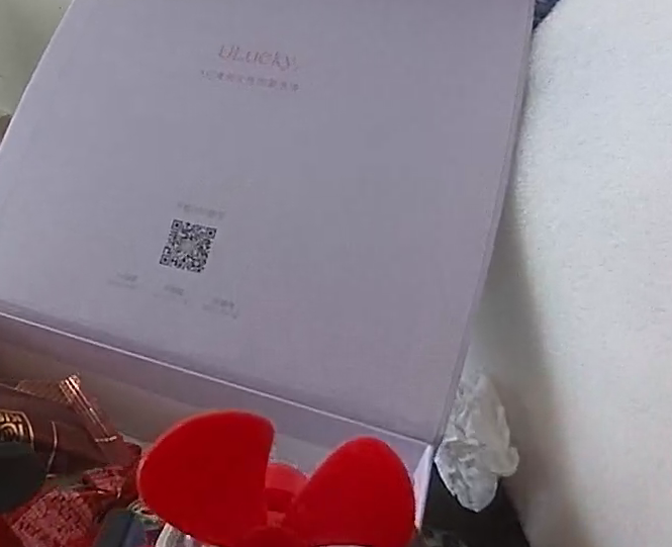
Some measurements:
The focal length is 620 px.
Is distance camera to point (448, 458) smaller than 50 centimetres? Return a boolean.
True

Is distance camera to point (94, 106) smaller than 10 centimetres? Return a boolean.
False

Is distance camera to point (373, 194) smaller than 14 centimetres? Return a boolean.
False

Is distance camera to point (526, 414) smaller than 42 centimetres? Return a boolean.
True

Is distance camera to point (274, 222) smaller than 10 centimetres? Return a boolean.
False

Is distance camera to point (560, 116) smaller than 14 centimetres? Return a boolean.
False

